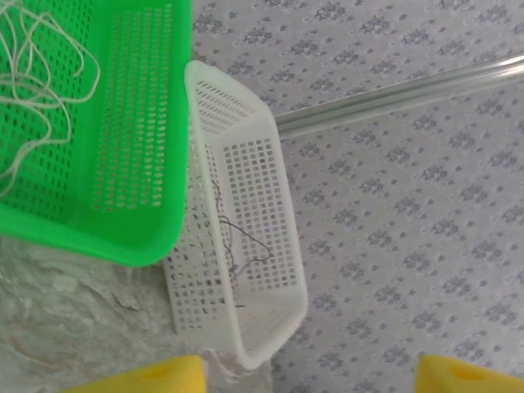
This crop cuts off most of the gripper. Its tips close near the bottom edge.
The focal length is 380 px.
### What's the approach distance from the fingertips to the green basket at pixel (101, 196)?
0.263 meters.

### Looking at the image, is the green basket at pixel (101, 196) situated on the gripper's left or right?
Left.

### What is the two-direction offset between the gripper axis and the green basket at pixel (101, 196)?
Left 0.194 meters, down 0.050 meters.

